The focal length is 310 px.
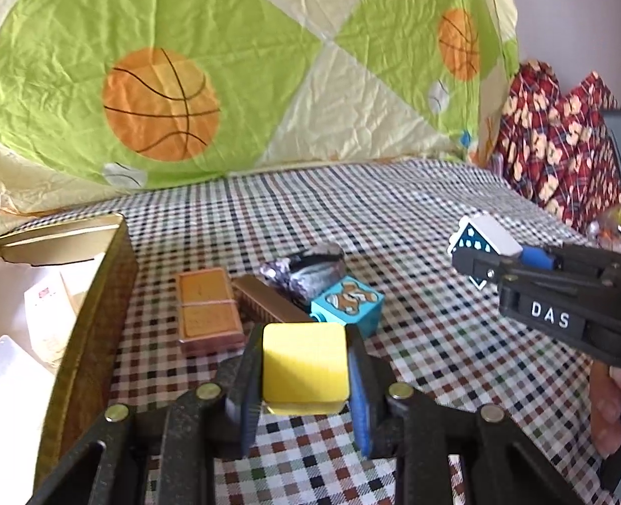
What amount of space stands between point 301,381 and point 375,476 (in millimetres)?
83

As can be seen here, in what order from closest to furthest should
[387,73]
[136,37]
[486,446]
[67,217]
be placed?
[486,446]
[136,37]
[67,217]
[387,73]

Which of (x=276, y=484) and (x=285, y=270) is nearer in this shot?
(x=276, y=484)

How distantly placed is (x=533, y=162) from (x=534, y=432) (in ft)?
2.40

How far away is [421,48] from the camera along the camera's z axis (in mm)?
434

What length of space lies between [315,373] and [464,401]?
0.405 ft

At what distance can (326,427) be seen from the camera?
5.78 inches

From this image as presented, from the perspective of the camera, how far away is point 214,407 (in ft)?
0.23

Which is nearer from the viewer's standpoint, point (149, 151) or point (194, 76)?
point (194, 76)

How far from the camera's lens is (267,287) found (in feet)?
0.68

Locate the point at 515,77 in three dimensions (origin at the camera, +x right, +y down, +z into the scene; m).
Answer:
(0.549, -0.465, 0.580)

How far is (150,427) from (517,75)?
94.9 cm

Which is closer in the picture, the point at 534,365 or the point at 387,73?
the point at 534,365

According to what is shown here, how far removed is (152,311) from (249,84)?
31.2 centimetres

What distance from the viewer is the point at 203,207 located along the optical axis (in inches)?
14.22

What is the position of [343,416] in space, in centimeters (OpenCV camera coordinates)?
(1.9, 9.1, 15.3)

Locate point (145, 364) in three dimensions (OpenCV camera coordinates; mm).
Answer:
(-108, 73, 170)

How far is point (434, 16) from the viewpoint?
0.40 metres

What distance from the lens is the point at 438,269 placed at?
0.28 m

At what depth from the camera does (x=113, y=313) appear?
0.18m

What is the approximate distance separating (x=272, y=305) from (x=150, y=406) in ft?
0.33

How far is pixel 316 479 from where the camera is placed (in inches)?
4.75

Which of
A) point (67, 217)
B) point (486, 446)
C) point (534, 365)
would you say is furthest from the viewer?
point (67, 217)
